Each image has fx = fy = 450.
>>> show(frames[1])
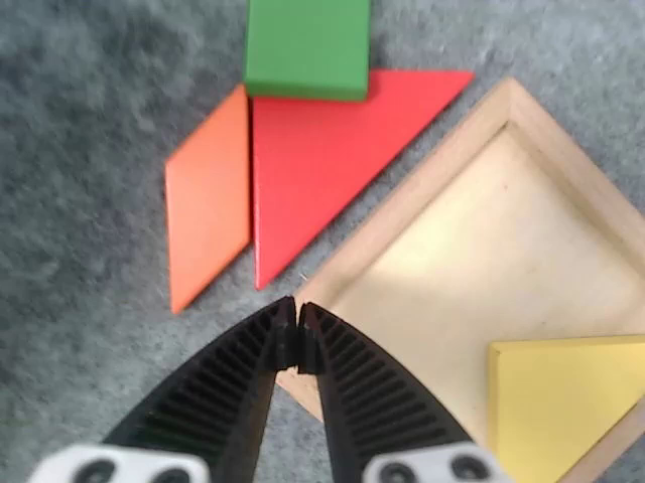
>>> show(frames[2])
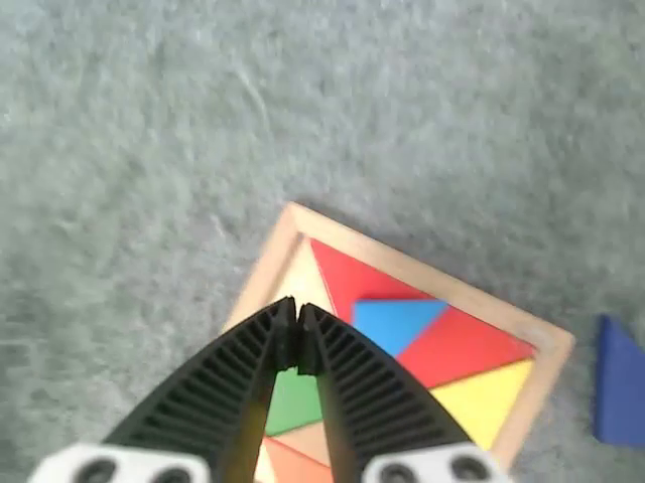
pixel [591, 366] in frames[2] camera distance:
177 mm
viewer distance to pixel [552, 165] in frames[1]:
149 mm
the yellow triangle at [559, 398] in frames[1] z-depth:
156 mm
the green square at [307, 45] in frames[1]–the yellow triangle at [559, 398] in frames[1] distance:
142 mm
